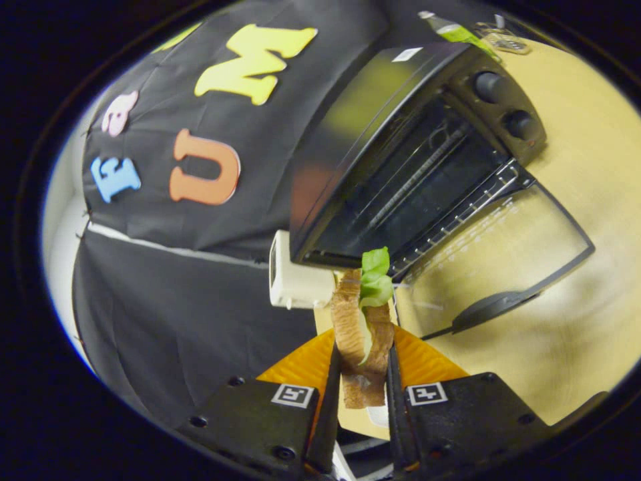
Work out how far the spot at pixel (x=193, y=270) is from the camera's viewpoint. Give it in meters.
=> 0.860 meters
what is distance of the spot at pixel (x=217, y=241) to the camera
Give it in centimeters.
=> 87.7 centimeters
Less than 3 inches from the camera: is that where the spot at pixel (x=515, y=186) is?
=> no
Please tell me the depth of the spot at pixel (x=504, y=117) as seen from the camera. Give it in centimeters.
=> 11.5 centimeters
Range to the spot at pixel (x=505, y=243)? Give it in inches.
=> 7.9 inches
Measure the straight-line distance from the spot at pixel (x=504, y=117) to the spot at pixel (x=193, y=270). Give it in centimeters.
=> 111.6 centimeters
